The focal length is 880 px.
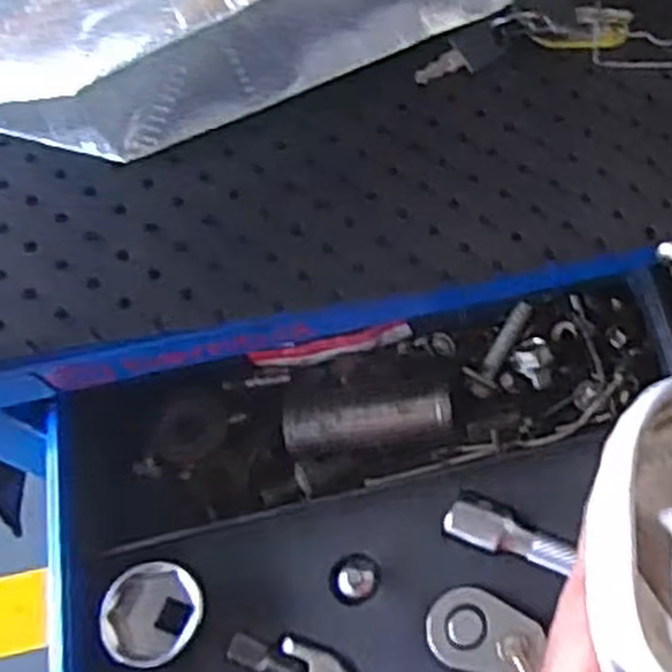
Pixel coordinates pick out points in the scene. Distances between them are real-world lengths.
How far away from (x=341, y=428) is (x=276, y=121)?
5.77 inches

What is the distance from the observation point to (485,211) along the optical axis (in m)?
0.376

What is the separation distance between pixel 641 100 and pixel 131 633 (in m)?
0.331

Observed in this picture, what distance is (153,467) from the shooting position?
0.472m

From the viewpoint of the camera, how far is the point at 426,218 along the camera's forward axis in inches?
14.88

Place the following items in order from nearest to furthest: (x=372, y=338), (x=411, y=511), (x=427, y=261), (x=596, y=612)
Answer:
(x=596, y=612), (x=427, y=261), (x=411, y=511), (x=372, y=338)

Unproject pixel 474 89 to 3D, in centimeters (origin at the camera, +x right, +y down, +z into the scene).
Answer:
(6.5, -11.5, 39.8)

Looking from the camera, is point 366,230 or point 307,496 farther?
point 307,496

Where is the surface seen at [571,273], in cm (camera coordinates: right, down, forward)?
(10.2, -2.7, 36.9)

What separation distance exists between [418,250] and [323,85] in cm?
9.3

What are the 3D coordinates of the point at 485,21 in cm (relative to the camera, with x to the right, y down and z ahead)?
(7.0, -14.9, 40.2)

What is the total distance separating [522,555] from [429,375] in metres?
0.101

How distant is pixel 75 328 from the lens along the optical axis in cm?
37.1

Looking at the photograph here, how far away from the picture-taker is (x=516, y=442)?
430 millimetres

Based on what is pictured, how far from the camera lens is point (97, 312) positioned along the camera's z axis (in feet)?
1.222

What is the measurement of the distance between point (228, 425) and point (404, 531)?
11.0cm

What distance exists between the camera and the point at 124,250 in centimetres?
38.4

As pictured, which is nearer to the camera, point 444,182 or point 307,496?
point 444,182

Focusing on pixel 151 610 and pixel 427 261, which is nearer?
pixel 427 261

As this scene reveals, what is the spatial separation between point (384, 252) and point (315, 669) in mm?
180

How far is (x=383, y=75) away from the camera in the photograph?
0.404 metres

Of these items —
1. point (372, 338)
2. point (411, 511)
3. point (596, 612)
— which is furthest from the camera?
point (372, 338)

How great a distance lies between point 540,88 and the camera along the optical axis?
39.1cm
